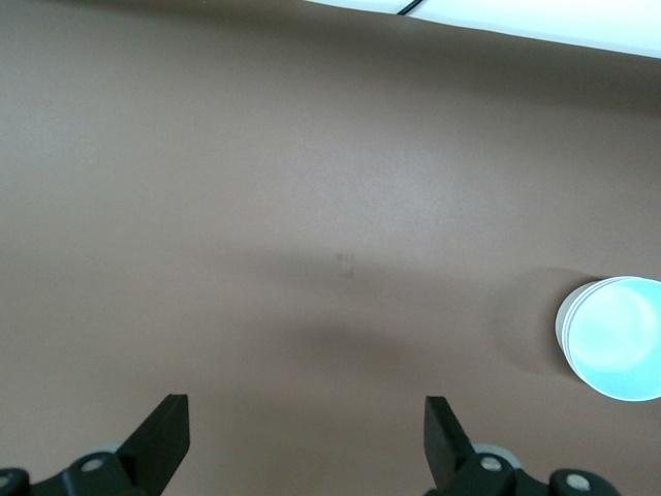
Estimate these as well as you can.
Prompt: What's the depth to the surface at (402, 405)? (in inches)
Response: 18.5 inches

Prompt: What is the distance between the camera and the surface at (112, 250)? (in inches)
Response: 19.4 inches

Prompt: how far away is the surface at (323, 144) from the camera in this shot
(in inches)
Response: 17.7 inches

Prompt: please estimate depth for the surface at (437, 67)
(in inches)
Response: 16.7 inches

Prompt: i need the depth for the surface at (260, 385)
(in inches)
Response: 19.2 inches

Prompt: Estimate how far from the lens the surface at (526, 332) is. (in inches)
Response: 17.5 inches

